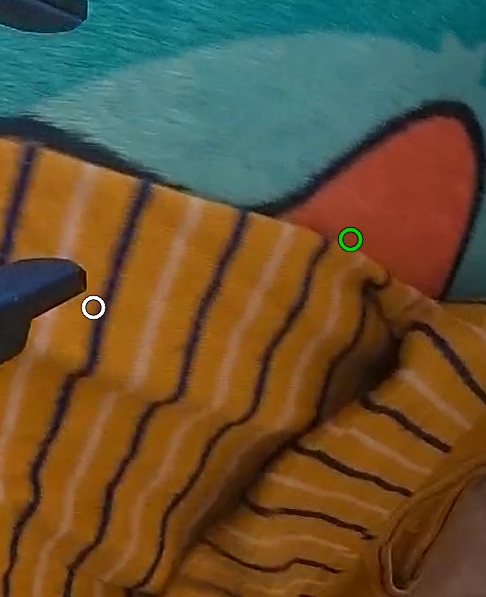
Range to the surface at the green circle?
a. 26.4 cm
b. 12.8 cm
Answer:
a
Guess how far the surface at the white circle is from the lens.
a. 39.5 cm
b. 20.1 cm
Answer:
b
